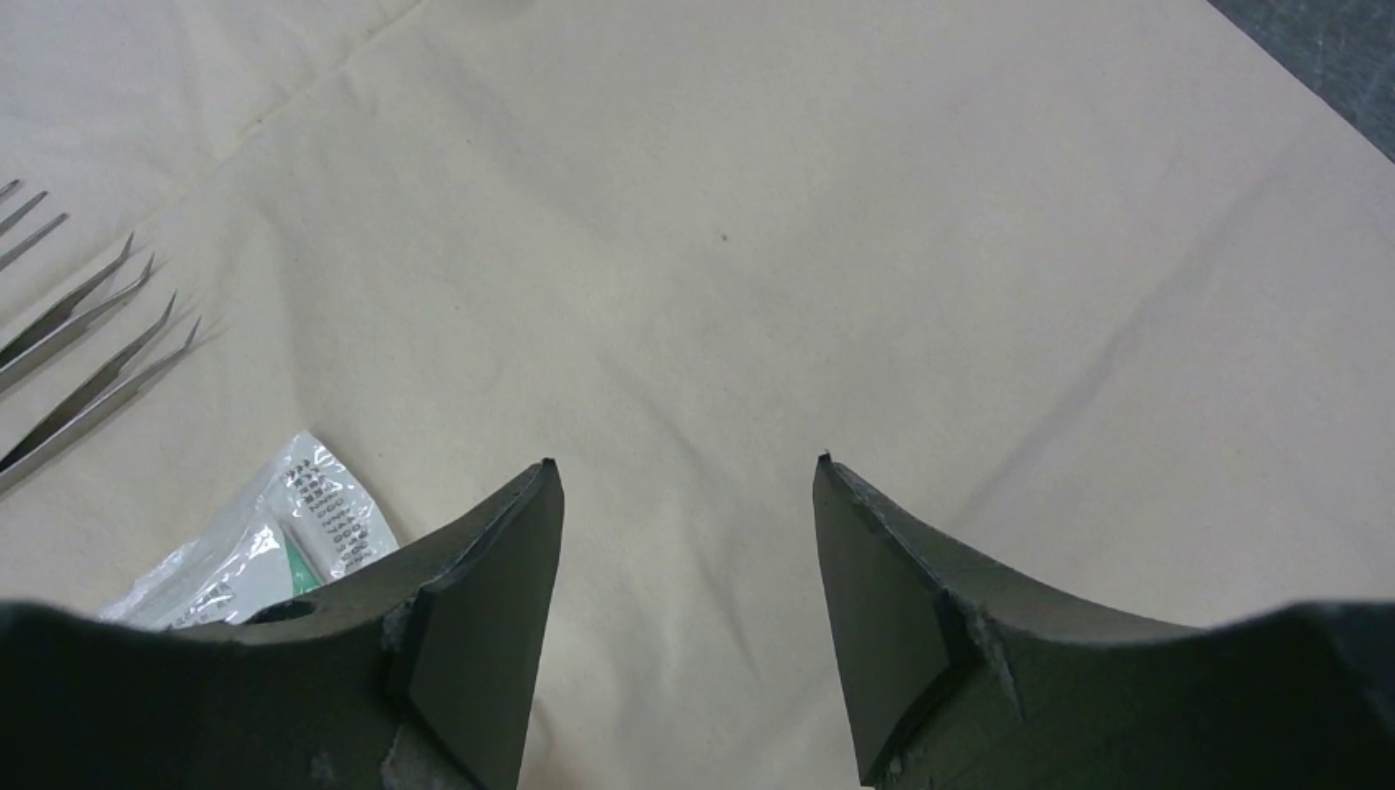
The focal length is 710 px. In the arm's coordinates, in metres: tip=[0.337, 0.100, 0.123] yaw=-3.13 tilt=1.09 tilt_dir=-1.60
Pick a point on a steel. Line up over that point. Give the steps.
Steel: at (1019, 687)
Going straight down, the gripper lands at: (665, 505)
Gap right in the image ≈ 0.020 m
Gap up in the image ≈ -0.025 m
Image right, in the arm's axes = (cos(yaw), sin(yaw)) = (cos(-3.13), sin(-3.13)) = (-1.000, -0.012)
Image up, in the arm's axes = (-sin(yaw), cos(yaw)) = (0.012, -1.000)
Move = gap right × image right + gap up × image up = 0.020 × (-1.000, -0.012) + (-0.025) × (0.012, -1.000) = (-0.020, 0.025) m
Target = tip + move = (0.337, 0.100) + (-0.020, 0.025) = (0.317, 0.125) m
Distance to move = √((-0.020)² + 0.025²) = 0.032 m
Lined up already (within 0.02 m)? 0.032 ≥ 0.02, so no
